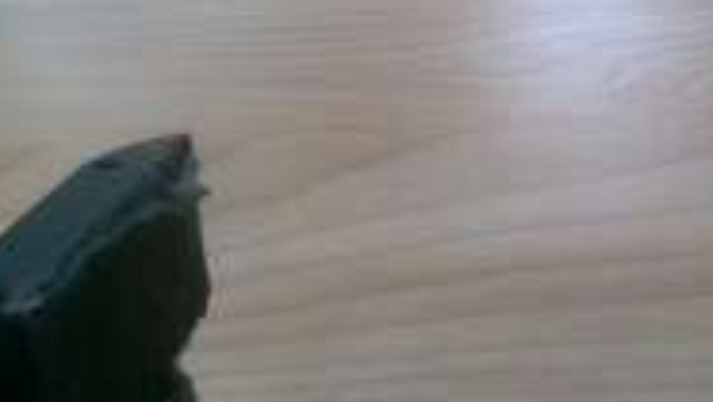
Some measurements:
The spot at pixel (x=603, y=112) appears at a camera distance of 8 in.
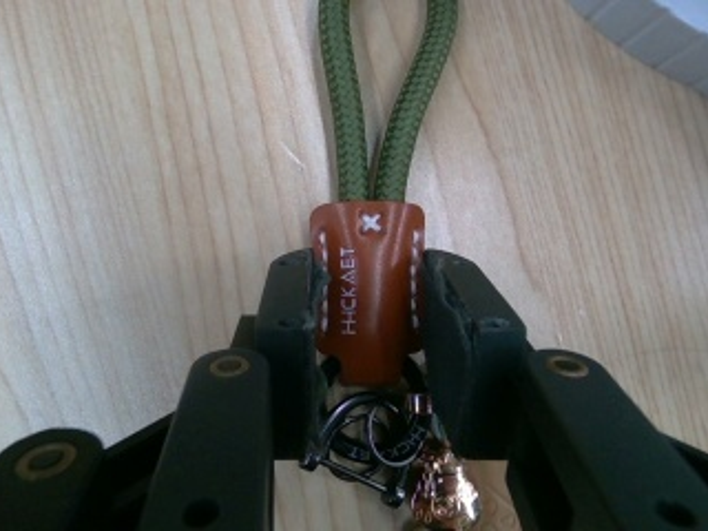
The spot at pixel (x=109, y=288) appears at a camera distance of 4 in.
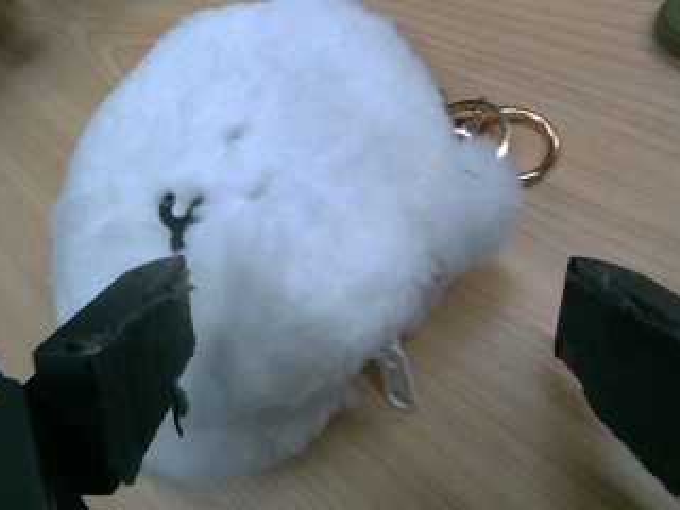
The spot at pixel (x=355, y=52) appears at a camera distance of 5 in.
